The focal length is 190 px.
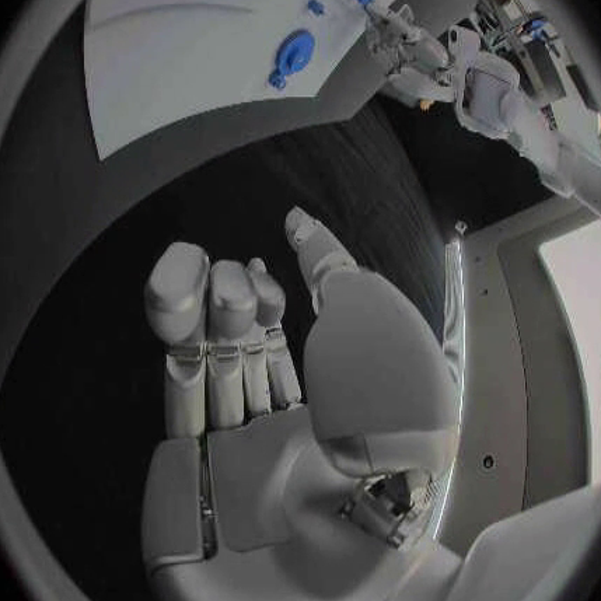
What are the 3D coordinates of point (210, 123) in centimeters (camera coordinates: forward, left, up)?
(20.1, 12.5, 19.5)

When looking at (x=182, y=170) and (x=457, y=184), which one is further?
(x=457, y=184)

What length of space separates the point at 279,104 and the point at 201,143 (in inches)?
6.24

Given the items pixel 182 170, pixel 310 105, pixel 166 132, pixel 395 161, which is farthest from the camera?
pixel 395 161

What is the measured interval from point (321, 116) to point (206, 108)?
416 mm

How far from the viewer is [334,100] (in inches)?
15.86

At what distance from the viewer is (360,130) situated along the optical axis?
1312 millimetres

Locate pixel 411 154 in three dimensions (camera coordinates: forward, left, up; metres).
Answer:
(2.067, -1.536, 1.621)

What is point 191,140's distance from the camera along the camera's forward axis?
199 mm

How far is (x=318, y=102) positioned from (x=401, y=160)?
2072 millimetres

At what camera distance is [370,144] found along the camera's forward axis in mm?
1375

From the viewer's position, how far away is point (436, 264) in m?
2.116

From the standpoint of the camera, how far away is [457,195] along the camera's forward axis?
2097 millimetres

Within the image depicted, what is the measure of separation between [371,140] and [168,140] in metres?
1.798

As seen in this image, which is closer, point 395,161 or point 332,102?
point 332,102

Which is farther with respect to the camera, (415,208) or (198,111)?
(415,208)

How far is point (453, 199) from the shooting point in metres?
2.164

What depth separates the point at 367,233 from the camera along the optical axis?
3.816ft

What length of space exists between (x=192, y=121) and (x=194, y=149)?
0.170ft

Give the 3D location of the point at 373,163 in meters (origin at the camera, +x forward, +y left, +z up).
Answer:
(1.354, -0.607, 0.918)

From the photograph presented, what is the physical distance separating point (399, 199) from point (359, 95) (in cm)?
136.8

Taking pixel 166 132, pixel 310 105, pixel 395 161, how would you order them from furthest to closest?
1. pixel 395 161
2. pixel 310 105
3. pixel 166 132

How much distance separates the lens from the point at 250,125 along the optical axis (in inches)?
10.80
